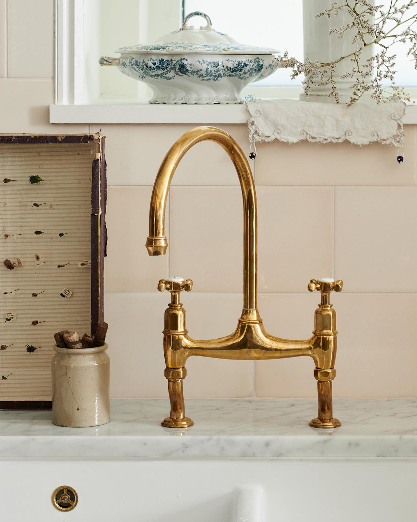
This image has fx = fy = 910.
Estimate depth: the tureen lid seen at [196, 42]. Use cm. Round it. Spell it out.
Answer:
One hundred thirty-seven centimetres.
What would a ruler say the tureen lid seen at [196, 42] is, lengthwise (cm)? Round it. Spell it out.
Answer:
Twenty-four centimetres.
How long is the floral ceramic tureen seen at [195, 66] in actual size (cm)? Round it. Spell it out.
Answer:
Twenty-six centimetres.
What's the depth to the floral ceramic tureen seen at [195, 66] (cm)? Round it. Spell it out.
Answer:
One hundred thirty-three centimetres.
